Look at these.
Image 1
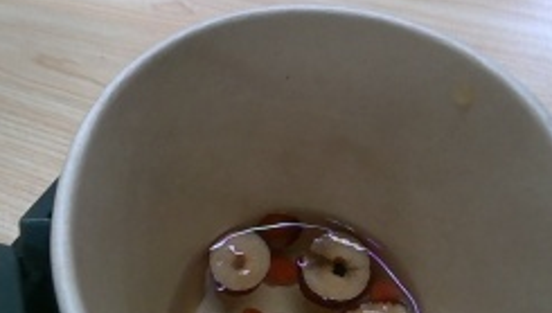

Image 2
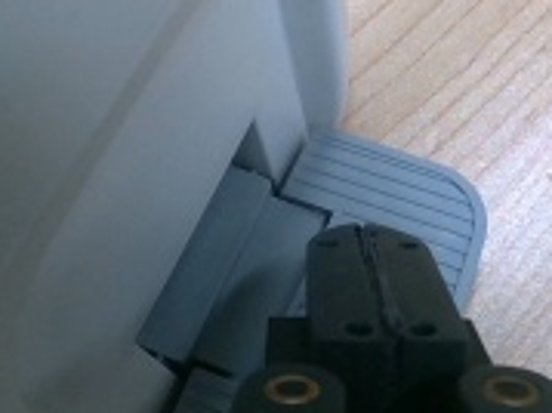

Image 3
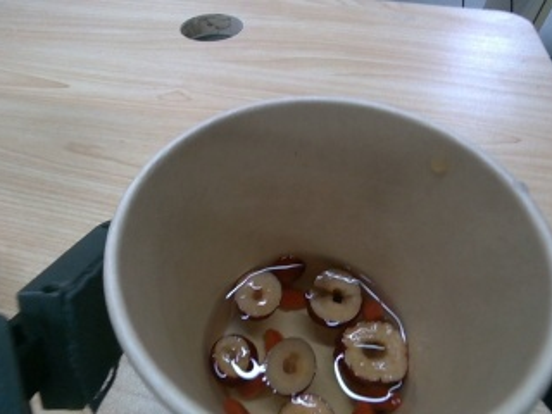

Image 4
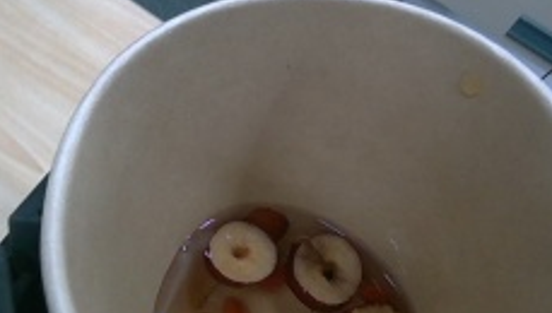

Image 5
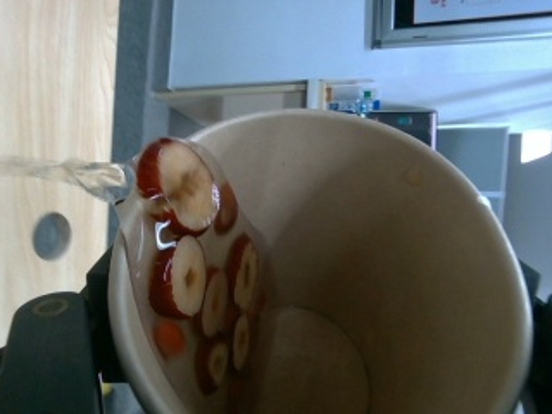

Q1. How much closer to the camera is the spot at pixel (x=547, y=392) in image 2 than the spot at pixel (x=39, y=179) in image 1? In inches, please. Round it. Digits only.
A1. 4

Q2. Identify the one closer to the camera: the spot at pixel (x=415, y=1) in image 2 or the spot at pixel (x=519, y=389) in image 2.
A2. spot at pixel (x=519, y=389) in image 2

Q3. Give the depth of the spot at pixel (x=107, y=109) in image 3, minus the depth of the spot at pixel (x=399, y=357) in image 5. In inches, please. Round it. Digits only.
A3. 5

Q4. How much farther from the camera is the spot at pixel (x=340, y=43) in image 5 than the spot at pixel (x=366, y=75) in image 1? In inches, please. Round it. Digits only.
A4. 52

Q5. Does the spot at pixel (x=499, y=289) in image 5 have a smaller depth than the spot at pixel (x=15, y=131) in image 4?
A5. Yes

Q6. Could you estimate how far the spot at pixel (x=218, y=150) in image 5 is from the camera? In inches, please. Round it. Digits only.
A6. 3

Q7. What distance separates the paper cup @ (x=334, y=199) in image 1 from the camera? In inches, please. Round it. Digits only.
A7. 5

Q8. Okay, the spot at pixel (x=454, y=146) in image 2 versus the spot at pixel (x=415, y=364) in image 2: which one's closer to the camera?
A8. spot at pixel (x=415, y=364) in image 2

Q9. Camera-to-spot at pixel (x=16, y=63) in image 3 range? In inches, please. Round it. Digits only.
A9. 10

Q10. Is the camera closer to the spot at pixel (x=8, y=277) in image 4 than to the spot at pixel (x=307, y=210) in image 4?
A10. Yes

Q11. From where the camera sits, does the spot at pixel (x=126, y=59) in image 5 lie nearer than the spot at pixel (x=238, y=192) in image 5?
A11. No

